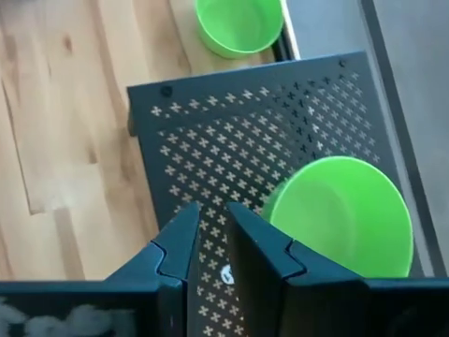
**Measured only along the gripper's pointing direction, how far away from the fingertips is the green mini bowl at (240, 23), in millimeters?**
378

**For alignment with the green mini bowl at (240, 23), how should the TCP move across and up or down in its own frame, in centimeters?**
right by 6.0, up by 9.5

